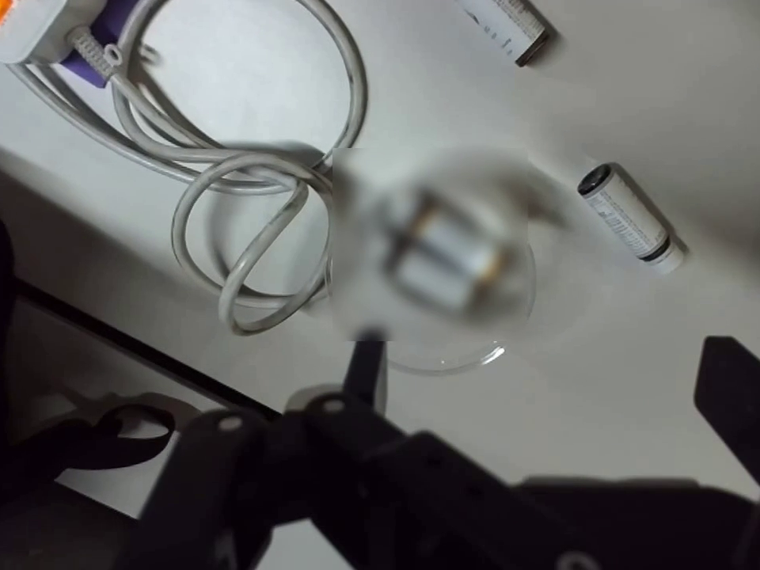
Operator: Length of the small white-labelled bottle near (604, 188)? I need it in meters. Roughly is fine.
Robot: approximately 0.08 metres
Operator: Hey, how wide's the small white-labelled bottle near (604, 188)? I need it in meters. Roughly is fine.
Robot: approximately 0.02 metres
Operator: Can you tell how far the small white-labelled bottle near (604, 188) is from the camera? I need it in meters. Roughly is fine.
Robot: approximately 0.35 metres
